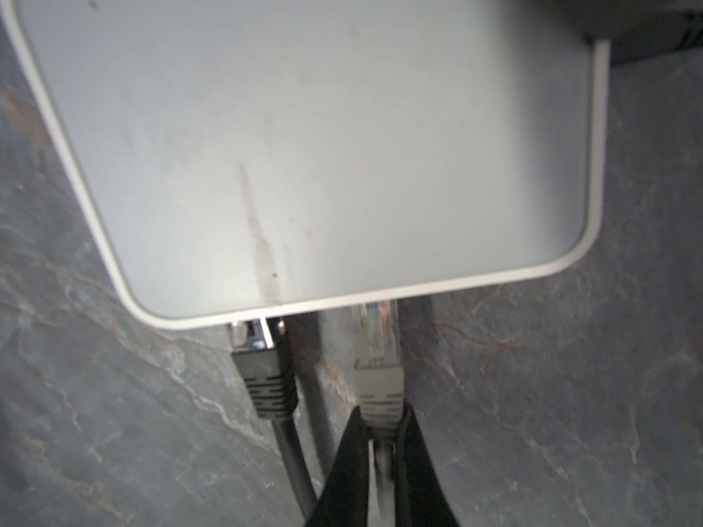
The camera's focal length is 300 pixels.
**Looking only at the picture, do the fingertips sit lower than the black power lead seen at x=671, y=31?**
Yes.

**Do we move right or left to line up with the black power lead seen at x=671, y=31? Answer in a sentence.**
Aligning the TCP with the black power lead seen at x=671, y=31 requires a shift to the right.

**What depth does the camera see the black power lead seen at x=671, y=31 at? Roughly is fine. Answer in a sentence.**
The distance from the camera to the black power lead seen at x=671, y=31 is 0.06 m.

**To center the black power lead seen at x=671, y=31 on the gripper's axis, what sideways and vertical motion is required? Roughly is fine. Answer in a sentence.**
It's 0.06 m to the right and 0.10 m up in the gripper's frame.

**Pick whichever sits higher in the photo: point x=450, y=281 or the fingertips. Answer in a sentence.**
Point x=450, y=281 is higher in the photo.

